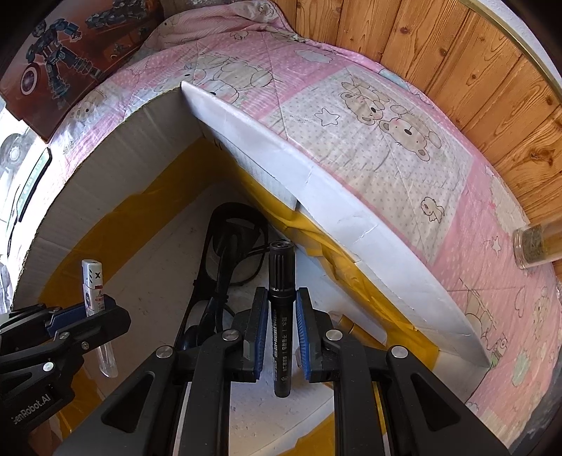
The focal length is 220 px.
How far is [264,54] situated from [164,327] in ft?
1.344

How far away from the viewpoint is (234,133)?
90mm

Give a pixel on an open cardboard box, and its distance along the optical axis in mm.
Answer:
(316, 189), 78 mm

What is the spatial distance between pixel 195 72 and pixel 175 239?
0.934 feet

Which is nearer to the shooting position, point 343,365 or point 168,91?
point 343,365

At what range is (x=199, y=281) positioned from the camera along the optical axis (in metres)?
0.171

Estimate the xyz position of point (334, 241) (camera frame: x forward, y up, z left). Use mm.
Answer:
(107, -2, -27)

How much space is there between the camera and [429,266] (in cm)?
18.4

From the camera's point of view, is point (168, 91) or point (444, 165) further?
point (444, 165)

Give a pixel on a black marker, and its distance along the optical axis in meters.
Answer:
(281, 315), 0.116 meters

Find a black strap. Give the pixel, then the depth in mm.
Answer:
[224,252], 161 mm

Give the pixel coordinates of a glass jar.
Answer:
(535, 246)

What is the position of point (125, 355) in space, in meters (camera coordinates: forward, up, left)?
(0.160, -0.125, 0.164)

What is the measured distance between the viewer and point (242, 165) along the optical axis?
11.9 centimetres

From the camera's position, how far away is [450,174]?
21.1 cm

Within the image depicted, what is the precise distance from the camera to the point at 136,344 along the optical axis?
0.164m

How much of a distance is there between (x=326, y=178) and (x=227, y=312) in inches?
5.71

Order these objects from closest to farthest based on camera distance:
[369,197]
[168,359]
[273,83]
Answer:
1. [168,359]
2. [369,197]
3. [273,83]

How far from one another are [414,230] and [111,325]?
266 millimetres

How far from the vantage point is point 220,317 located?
0.152m

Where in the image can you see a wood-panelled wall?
(456, 63)

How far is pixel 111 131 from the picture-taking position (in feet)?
0.252
